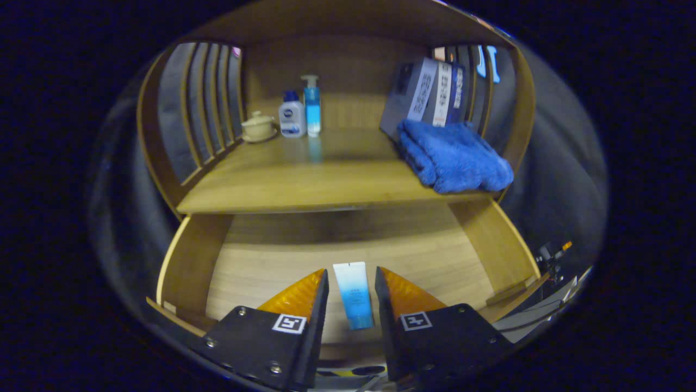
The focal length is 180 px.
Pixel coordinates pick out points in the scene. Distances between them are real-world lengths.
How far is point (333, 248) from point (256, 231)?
14.8cm

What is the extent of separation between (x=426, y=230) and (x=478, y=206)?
0.380 feet

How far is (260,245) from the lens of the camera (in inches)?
10.53

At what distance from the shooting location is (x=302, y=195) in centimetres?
21.0

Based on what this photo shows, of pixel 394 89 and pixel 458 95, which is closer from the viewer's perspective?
pixel 458 95

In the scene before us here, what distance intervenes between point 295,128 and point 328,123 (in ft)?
0.399

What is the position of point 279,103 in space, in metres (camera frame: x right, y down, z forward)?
(-0.203, -0.316, 0.388)

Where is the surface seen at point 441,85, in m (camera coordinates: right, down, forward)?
(0.189, -0.287, 0.263)

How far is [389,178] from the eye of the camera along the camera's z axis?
25.1cm

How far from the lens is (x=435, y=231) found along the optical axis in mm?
314

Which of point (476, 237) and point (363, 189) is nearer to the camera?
point (363, 189)

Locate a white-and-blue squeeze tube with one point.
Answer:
[353,294]

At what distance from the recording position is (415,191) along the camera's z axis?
0.229 m

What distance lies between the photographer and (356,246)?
0.284 meters

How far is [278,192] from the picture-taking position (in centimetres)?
21.3

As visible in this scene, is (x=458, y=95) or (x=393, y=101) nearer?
(x=458, y=95)

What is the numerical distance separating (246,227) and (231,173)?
120 mm

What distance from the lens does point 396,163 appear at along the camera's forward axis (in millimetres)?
298
